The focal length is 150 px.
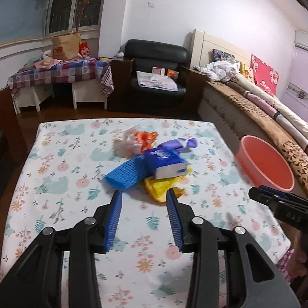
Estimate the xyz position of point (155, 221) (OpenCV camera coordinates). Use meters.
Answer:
(0.002, 0.099, 0.198)

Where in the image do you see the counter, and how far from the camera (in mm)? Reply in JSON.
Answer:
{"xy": [53, 189], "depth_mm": 198}

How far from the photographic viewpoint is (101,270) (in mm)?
129

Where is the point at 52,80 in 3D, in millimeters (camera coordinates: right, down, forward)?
(-996, -748, 1055)

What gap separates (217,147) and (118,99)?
1.178 metres

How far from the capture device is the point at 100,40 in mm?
1324

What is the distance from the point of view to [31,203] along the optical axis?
16.5 centimetres

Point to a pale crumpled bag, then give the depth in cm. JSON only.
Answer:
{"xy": [125, 145], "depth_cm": 28.3}

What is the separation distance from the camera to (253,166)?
282mm

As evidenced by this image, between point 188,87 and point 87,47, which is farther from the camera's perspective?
point 87,47

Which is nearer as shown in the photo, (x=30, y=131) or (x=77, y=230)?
(x=77, y=230)

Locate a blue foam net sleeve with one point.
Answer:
[125, 175]

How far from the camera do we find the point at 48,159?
0.785 ft

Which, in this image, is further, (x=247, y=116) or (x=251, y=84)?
(x=251, y=84)

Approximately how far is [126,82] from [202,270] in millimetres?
1369

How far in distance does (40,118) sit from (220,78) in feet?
6.347

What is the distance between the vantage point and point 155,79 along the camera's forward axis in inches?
50.22

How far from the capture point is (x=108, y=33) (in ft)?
4.210

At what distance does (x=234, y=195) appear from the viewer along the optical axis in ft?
0.840

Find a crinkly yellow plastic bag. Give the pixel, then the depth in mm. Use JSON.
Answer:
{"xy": [162, 187], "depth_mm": 221}

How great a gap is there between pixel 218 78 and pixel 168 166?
1451mm

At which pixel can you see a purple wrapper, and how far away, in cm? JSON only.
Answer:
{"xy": [182, 143], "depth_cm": 31.0}

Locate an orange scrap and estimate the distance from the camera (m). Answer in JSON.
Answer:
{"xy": [147, 138], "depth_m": 0.281}
